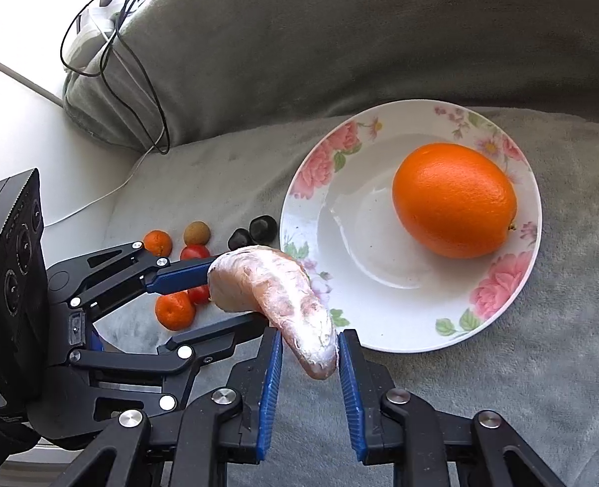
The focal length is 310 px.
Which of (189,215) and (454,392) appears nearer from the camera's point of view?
(454,392)

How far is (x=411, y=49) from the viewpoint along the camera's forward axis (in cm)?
20.1

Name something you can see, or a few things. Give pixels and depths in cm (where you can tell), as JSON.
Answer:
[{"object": "large orange", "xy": [454, 200], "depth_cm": 14.0}, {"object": "flowered white plate", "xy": [354, 225], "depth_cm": 22.7}, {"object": "grey sofa backrest", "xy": [404, 20], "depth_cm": 17.6}, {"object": "curved orange melon slice", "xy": [275, 284], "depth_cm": 12.6}, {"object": "red tomato", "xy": [195, 252]}]

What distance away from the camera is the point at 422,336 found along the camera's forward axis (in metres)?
0.157

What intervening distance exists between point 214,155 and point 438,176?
29.1cm

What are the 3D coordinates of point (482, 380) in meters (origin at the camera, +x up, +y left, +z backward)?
(-0.082, -0.111, -0.148)

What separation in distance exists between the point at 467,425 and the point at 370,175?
19.7cm

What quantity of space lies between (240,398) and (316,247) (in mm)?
155

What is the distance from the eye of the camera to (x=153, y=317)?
1.082 ft

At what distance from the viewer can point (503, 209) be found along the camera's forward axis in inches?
5.12

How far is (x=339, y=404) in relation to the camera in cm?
19.1

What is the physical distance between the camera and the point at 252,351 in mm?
242

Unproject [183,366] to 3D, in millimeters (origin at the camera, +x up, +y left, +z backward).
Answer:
(-57, 55, -128)

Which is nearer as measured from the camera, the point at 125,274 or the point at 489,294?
the point at 489,294

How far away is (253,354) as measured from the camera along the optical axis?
0.241 metres

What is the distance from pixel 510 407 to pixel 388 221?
0.154 metres

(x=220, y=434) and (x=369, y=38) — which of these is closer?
(x=220, y=434)

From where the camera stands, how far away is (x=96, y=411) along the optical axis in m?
0.101
